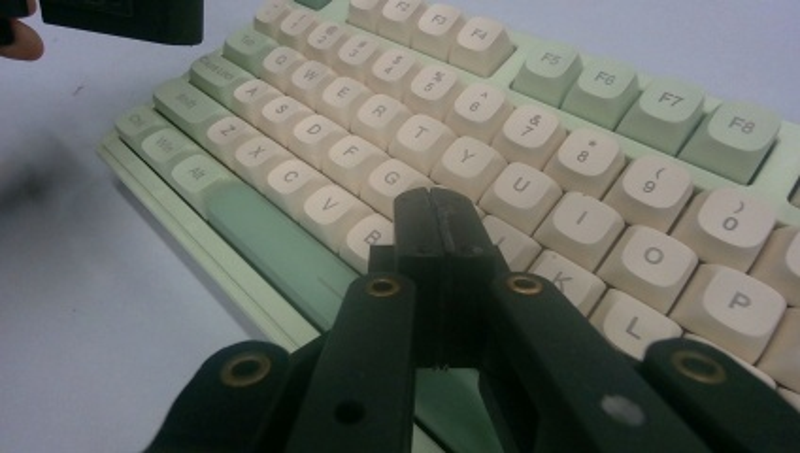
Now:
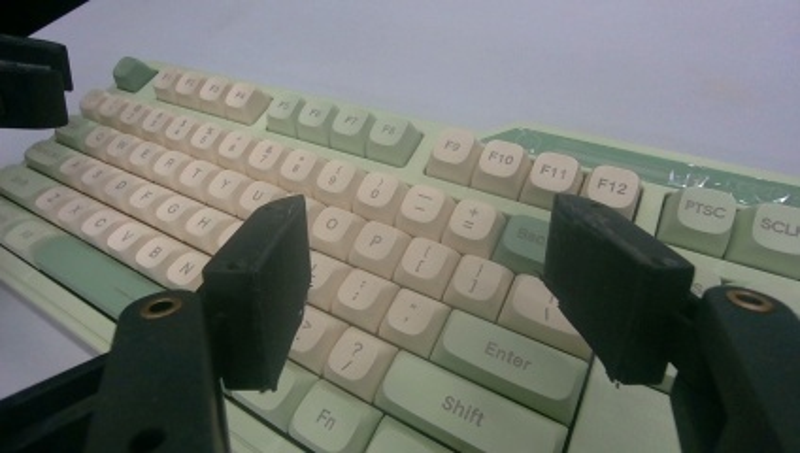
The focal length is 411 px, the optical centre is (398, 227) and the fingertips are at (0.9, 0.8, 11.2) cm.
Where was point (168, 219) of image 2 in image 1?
[387, 193]
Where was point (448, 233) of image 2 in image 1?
out of view
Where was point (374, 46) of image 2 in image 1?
out of view
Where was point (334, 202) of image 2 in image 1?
[648, 221]
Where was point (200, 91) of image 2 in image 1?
[419, 20]
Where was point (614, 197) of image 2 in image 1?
out of view
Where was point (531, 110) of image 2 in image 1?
out of view
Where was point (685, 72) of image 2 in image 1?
out of view
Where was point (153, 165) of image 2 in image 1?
[357, 110]
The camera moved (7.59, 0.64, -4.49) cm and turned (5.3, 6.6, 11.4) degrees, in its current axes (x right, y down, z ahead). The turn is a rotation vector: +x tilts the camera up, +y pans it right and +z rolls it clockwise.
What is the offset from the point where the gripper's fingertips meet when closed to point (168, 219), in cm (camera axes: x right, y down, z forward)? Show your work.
Same point in image 1: (387, 193)
Lens distortion: small
Without the rotation = (387, 193) rotated by (-5.3, -6.6, -11.4) degrees = (337, 238)
Disparity in x = 337 − 168 = 169 px
Pixels from centre = 337 − 398 = -61 px
Depth = (focal length × move right − pixels from centre × move ahead) ÷ disparity = (411 × 7.59 − (-61) × (-4.49)) ÷ 169 = (3119.49 − 273.89) ÷ 169 = 2845.6 ÷ 169 = 16.8 cm
Right of the camera = (x − centre x) × depth ÷ focal length = (168 − 398) × 16.8 ÷ 411 = -9.4 cm
Down from the camera = (y − centre y) × depth ÷ focal length = (219 − 227) × 16.8 ÷ 411 = -0.3 cm
From the fingertips = (right, down, depth) − fingertips = (-9.4, -0.3, 16.8) − (0.9, 0.8, 11.2) = (-10.3, -1.1, 5.6) cm
Between the fingers? no
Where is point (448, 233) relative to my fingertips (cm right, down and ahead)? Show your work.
Same point in image 1: out of view, so can't triangulate
Depth ≈ 13.8 cm
Right of the camera = (x − centre x) × depth ÷ focal length = (448 − 398) × 13.8 ÷ 411 = 1.7 cm
Down from the camera = (y − centre y) × depth ÷ focal length = (233 − 227) × 13.8 ÷ 411 = 0.2 cm
From the fingertips = (right, down, depth) − fingertips = (1.7, 0.2, 13.8) − (0.9, 0.8, 11.2) = (0.8, -0.6, 2.6) cm
Between the fingers? no
